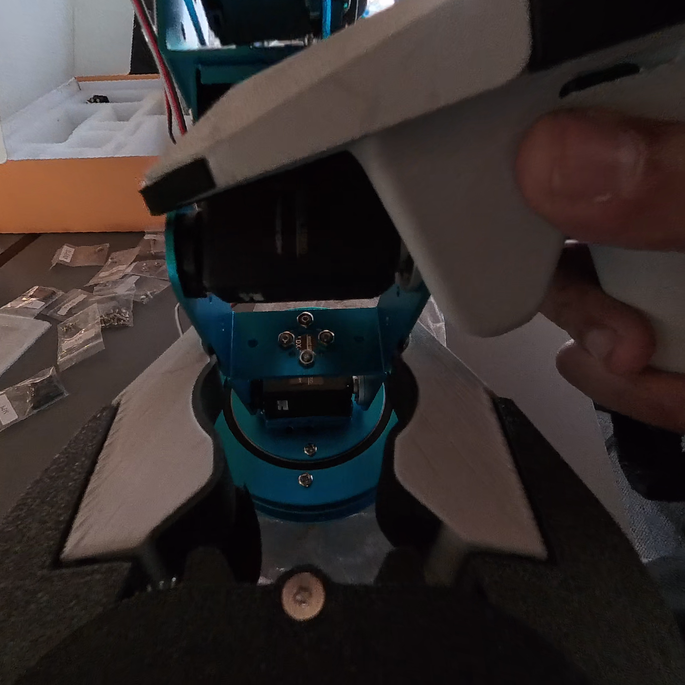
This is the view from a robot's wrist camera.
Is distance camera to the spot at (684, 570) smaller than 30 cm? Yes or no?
yes
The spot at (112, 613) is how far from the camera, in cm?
The depth is 4.7 cm.
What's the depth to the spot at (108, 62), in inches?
I'd say 23.1 in.
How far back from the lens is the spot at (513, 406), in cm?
That's 9.4 cm.
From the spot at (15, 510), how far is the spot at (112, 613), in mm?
The distance is about 31 mm.
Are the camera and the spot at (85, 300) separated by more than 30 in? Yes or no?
no
